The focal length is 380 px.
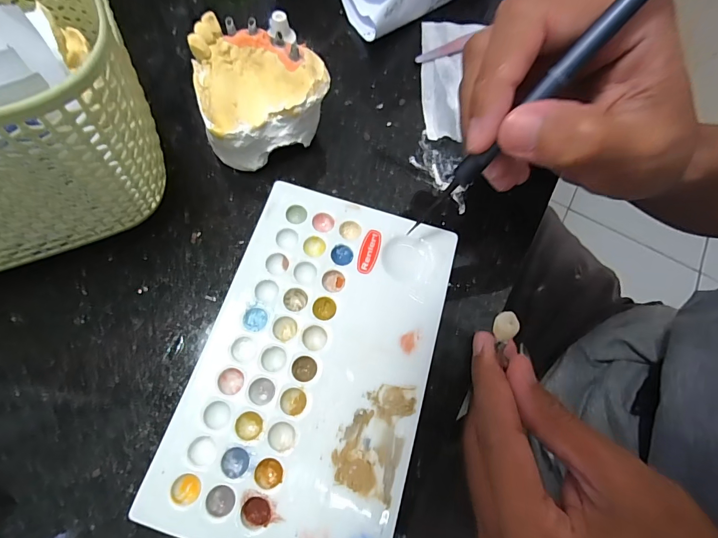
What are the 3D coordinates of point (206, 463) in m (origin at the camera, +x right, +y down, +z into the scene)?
(-0.058, 0.074, 0.138)

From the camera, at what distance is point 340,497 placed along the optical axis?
0.138 meters

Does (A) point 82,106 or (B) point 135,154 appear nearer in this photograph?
(A) point 82,106

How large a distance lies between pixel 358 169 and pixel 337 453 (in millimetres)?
144

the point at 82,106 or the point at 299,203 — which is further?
the point at 299,203

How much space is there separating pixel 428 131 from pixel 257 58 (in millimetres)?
100

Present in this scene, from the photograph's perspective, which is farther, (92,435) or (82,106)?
(92,435)

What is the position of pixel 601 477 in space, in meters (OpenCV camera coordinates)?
(0.092, 0.080, 0.145)

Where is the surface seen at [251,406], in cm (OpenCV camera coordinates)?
(-4.3, 5.5, 14.8)

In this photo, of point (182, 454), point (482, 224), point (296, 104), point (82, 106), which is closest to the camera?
point (82, 106)

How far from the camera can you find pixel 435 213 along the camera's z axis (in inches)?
8.18

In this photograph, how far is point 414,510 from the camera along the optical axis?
38.8 centimetres

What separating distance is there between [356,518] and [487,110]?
15.6cm

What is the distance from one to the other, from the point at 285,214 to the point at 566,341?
0.381 meters

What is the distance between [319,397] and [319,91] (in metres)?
0.140

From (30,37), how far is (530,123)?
171mm

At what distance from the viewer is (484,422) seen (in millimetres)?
152

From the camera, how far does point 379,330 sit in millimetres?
166

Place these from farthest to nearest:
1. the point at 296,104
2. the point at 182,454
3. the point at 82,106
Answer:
1. the point at 296,104
2. the point at 182,454
3. the point at 82,106

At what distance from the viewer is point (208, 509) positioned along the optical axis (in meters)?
0.133

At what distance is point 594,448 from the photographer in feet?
0.489

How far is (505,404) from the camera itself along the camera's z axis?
153 millimetres

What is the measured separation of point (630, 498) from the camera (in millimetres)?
140
